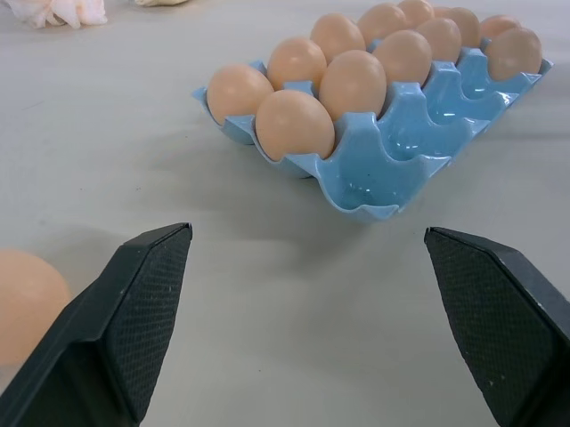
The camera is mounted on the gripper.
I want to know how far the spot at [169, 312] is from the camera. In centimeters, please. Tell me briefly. The camera is 8.5 centimeters from the spot at [169, 312].
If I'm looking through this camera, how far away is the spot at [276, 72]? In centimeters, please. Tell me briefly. Estimated at 20.9 centimeters.
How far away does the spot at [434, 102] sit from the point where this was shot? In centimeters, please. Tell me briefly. 21.8 centimeters.
